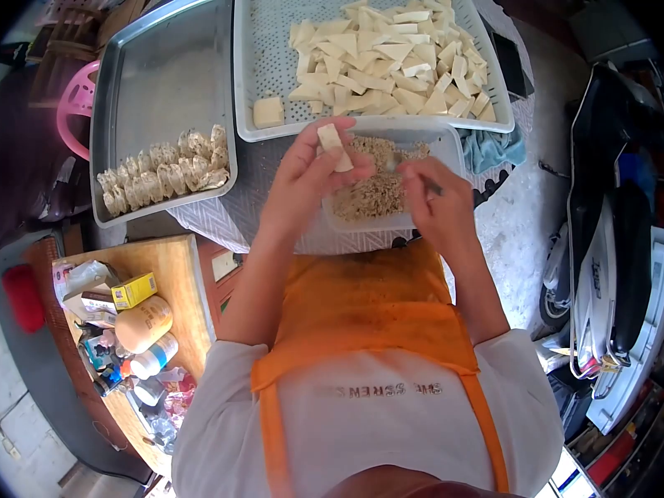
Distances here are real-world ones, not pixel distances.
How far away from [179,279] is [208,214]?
0.277m

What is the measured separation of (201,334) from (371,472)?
596 mm

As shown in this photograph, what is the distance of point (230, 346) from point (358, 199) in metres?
0.268

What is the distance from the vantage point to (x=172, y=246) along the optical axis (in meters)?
0.539

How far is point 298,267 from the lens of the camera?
17.37 inches

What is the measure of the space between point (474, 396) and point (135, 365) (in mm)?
669

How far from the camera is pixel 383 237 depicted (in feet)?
1.353

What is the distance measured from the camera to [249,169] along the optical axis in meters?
0.380

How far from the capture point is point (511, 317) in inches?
50.29

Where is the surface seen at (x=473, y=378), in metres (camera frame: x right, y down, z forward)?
(0.137, 0.122, 0.195)

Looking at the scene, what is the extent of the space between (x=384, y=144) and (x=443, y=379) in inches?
12.99

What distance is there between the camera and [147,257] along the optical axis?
0.540 meters

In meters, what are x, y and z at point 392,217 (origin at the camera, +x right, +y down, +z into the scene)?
(0.096, -0.050, 0.396)

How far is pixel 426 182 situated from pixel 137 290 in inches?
24.26

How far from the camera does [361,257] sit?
1.444ft

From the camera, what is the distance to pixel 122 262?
52.4 cm

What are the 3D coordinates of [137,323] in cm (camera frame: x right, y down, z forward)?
(-44.0, 16.2, 43.3)

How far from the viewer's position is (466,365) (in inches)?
8.17
